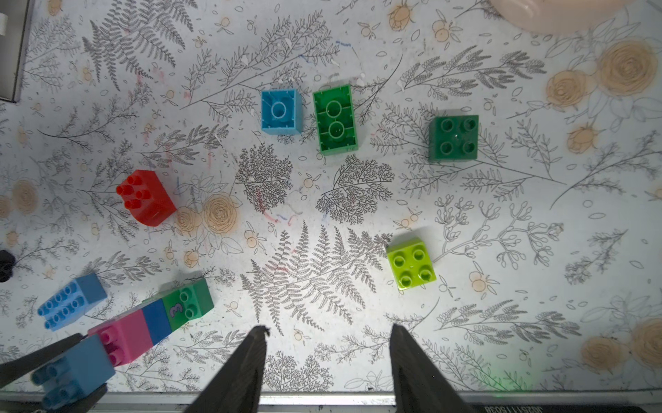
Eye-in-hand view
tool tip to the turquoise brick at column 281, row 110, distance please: about 175 mm
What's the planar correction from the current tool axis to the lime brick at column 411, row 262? right 68 mm and down 36 mm
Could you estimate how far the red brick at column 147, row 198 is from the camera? about 230 mm
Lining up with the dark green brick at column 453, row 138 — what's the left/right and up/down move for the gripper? right 96 mm and up 51 mm
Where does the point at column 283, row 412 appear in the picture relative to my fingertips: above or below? below
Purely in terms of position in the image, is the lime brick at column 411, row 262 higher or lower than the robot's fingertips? higher
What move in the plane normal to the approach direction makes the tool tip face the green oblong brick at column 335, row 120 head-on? right 5 mm and up 61 mm
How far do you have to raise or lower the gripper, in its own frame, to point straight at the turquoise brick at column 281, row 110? up 67 mm
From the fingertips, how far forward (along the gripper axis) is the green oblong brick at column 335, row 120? about 143 mm
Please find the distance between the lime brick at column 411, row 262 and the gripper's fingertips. about 118 mm
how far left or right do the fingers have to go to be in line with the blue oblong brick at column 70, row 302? left 285 mm
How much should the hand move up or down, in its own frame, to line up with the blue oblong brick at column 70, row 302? down 115 mm
